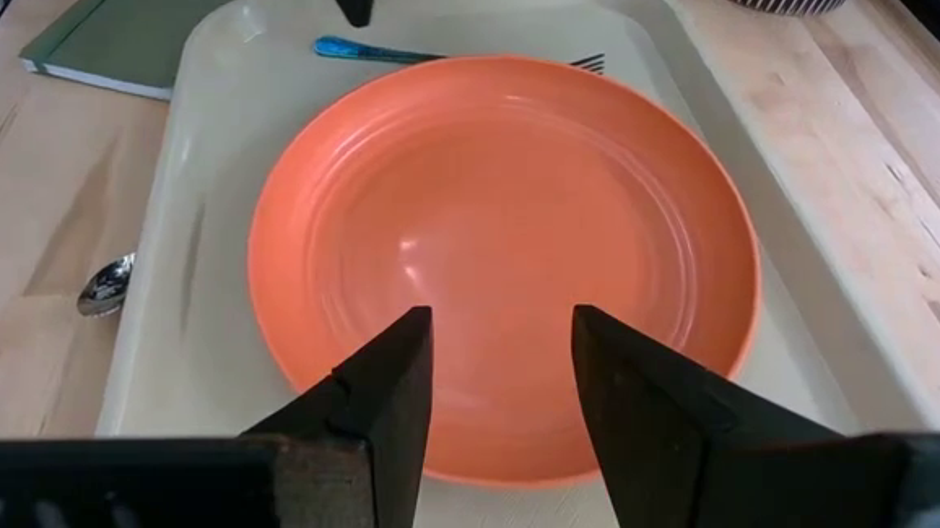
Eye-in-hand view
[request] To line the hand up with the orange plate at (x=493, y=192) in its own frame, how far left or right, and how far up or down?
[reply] 0.009 meters right, 0.026 meters down.
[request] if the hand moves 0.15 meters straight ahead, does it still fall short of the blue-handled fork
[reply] Yes.
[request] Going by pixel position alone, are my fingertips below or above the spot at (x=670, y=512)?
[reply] Above.
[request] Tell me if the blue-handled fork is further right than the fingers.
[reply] No.
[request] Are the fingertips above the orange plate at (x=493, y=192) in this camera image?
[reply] No.
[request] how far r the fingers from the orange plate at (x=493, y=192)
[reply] 0.190 meters.
